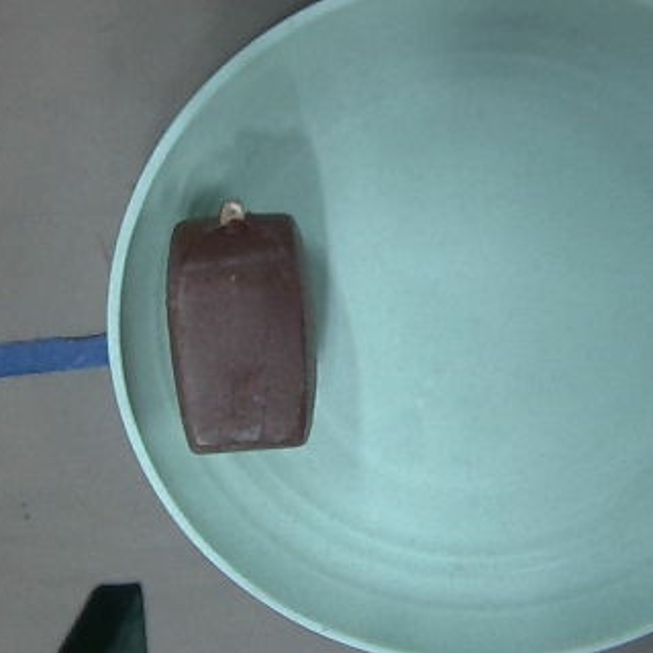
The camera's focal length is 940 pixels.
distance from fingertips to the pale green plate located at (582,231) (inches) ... 5.1
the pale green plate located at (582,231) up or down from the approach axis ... up
